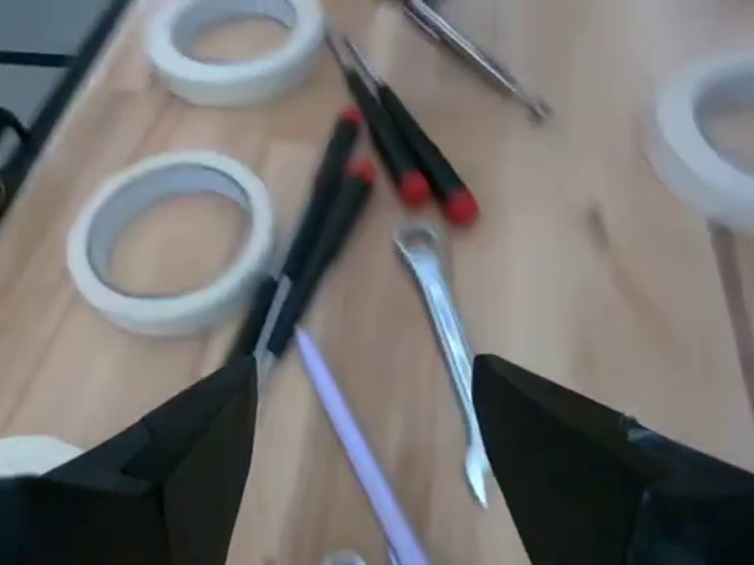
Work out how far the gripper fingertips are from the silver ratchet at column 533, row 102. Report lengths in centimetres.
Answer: 24.4cm
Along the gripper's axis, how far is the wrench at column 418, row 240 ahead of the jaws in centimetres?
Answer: 14.4cm
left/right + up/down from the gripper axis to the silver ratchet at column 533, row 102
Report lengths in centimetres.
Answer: right 11.1cm, up 5.2cm
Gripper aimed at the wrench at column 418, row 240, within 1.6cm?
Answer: no
